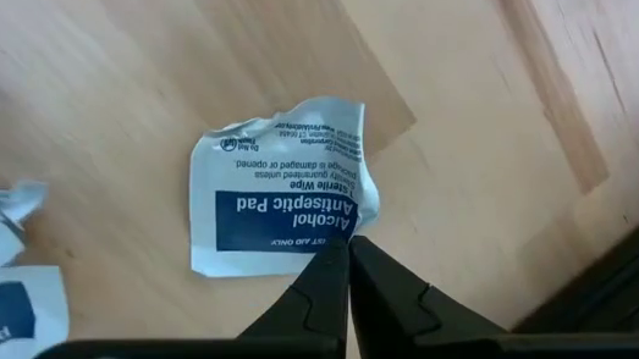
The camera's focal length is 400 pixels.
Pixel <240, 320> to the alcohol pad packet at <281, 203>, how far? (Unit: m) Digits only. 0.038
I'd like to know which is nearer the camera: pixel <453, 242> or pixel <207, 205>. pixel <207, 205>
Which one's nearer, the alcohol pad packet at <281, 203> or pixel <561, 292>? alcohol pad packet at <281, 203>
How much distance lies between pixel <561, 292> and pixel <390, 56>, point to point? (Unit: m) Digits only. 0.102
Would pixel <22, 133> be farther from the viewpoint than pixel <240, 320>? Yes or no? No.
